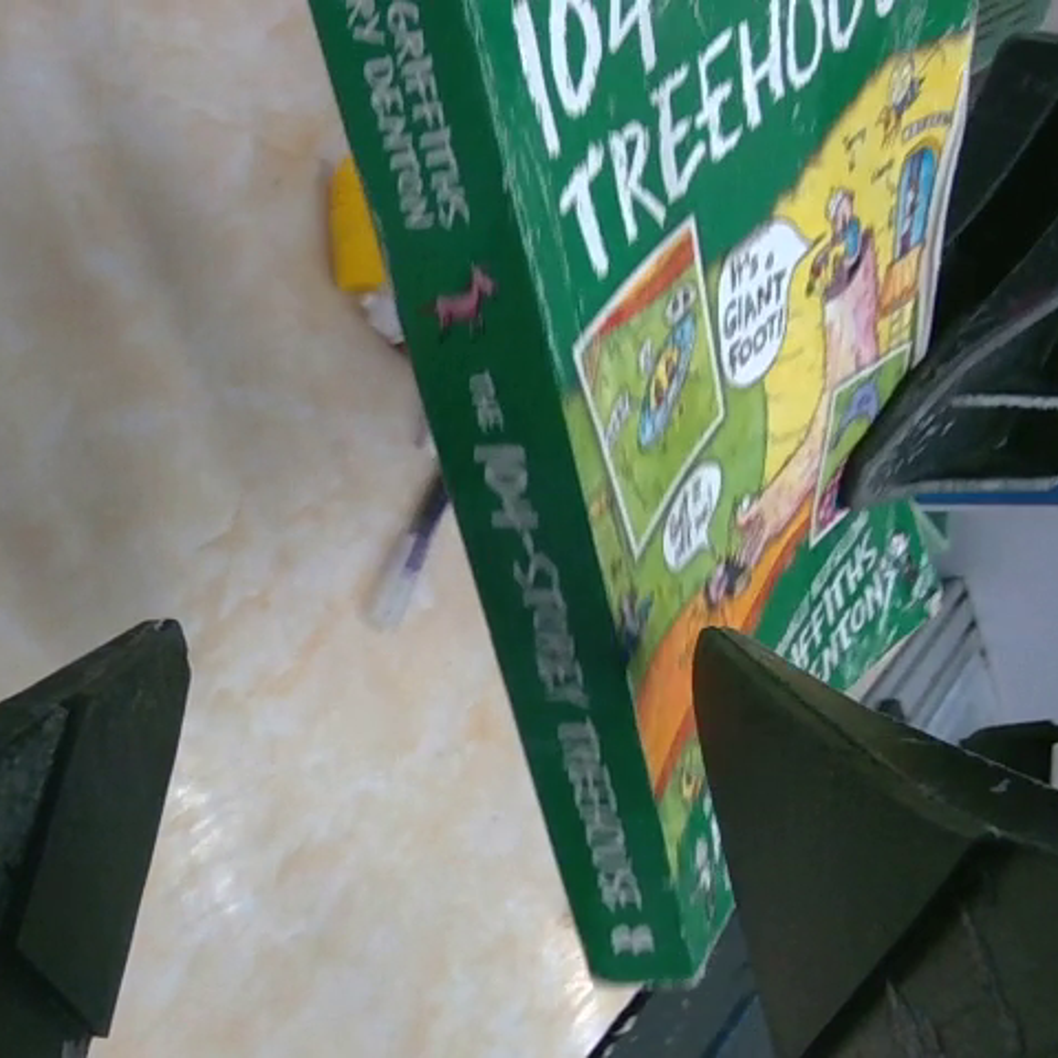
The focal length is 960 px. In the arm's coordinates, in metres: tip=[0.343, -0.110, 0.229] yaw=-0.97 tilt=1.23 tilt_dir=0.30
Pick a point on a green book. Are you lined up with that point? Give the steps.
Green book: at (653, 170)
Spot straight below the gripper: (10, 716)
Gap right in the image ≈ 0.003 m
Gap up in the image ≈ 0.065 m
Image right, in the arm's axes = (cos(yaw), sin(yaw)) = (cos(-0.97), sin(-0.97)) = (0.565, -0.825)
Image up, in the arm's axes = (-sin(yaw), cos(yaw)) = (0.825, 0.565)
Move = gap right × image right + gap up × image up = 0.003 × (0.565, -0.825) + 0.065 × (0.825, 0.565) = (0.055, 0.034) m
Target = tip + move = (0.343, -0.110) + (0.055, 0.034) = (0.398, -0.076) m
Length of the move = √(0.055² + 0.034²) = 0.065 m
Lined up (within 0.02 m)? 0.065 ≥ 0.02, so no
